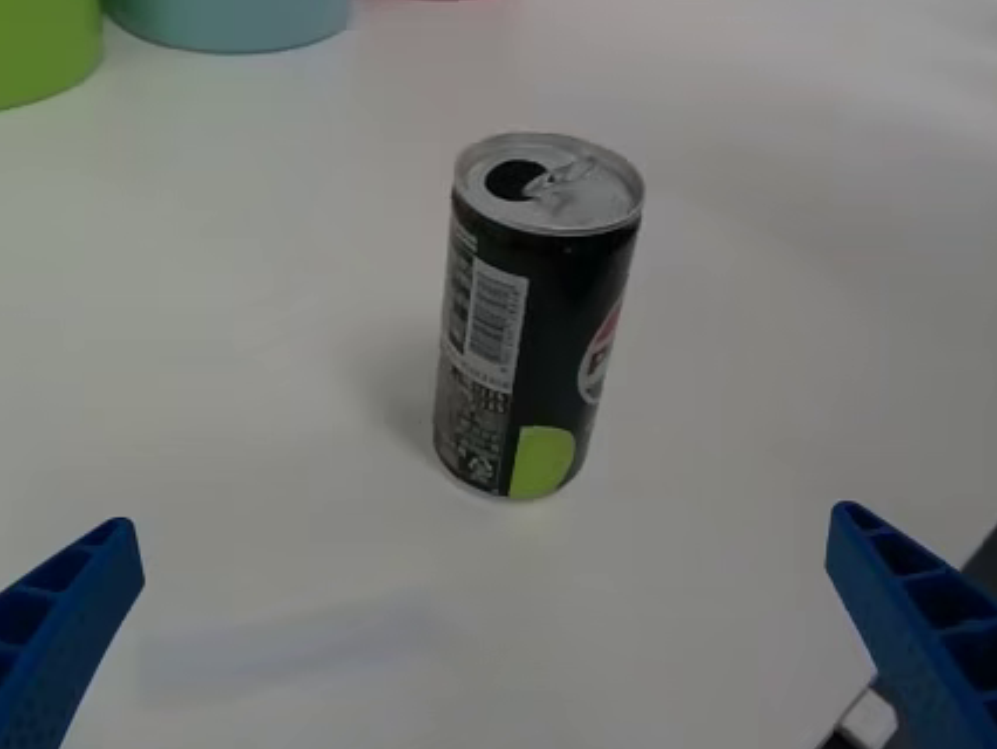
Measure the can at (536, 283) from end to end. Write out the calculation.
Physical size: about 11.3 cm
Edge pixels: (510, 499), (555, 135)
Apparent size = sqrt((555 - 510)^2 + (499 - 135)^2) = 367 px
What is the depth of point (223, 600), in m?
0.251
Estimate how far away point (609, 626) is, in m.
0.256
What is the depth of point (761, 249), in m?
0.419
